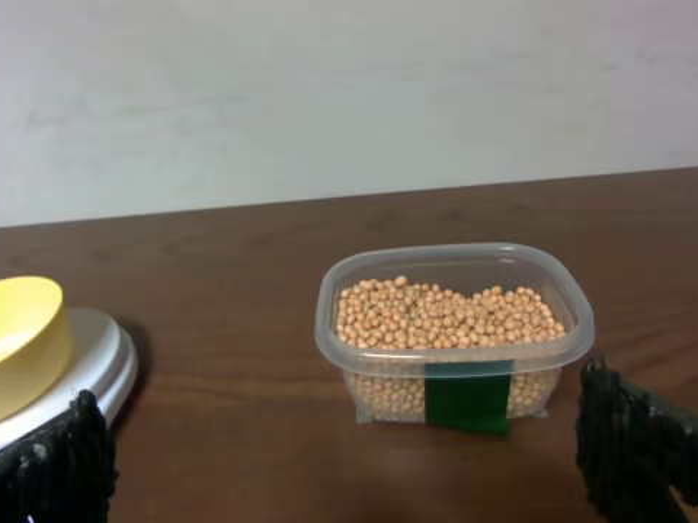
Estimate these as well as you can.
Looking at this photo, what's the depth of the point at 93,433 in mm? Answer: 90
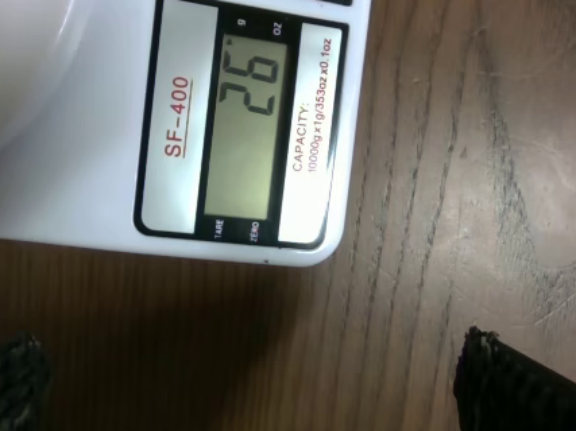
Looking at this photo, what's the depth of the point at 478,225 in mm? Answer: 158
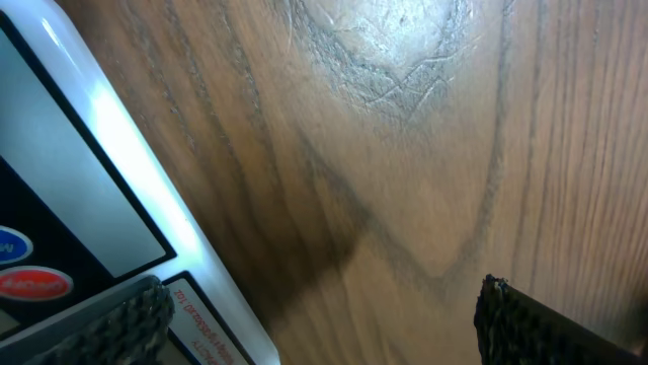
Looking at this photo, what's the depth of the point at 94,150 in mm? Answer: 75
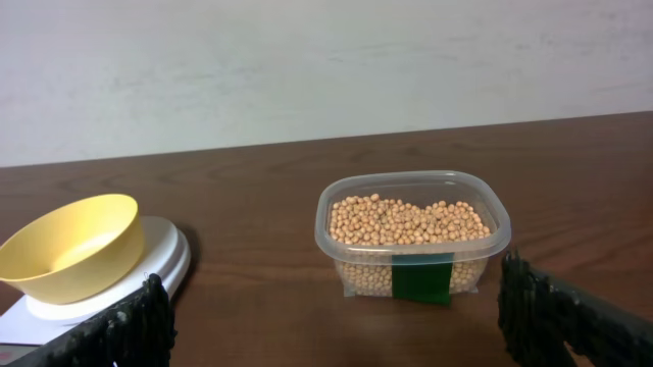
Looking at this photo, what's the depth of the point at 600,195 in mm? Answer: 383
